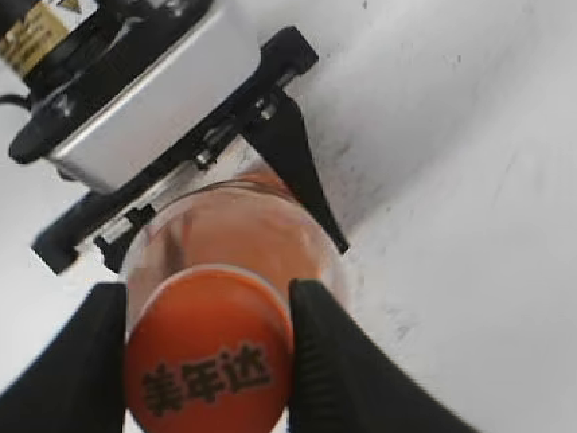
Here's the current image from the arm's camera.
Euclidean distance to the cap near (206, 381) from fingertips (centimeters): 2.2
